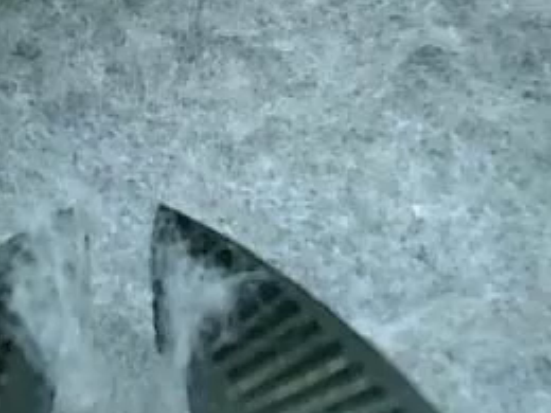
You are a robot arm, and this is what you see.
depth of the spot at pixel x=164, y=276	12.1 cm
depth of the spot at pixel x=369, y=121	13.9 cm
depth of the spot at pixel x=532, y=388	14.3 cm
depth of the spot at pixel x=390, y=70	14.0 cm
